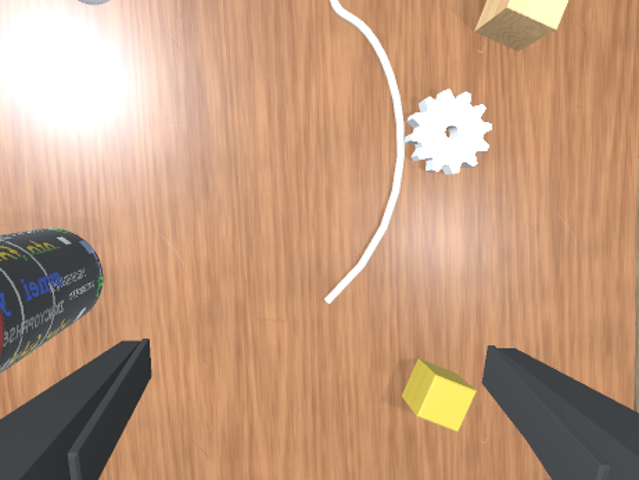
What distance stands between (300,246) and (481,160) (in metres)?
0.14

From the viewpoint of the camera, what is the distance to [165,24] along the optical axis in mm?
263

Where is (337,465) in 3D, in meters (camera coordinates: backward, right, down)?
(-0.314, 0.012, 0.166)

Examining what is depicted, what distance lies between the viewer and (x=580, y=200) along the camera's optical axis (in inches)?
12.70

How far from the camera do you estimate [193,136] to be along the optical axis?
273 mm

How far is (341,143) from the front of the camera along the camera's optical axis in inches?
11.42

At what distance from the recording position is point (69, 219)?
0.870 ft

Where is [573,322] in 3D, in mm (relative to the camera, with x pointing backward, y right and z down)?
(-332, 186, 61)

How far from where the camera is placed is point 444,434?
1.065 ft

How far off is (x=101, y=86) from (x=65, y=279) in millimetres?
132

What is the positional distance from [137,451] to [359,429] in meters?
0.16

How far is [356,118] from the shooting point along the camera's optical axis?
29.0cm

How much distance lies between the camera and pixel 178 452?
0.29 m

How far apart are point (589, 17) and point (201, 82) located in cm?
27.5
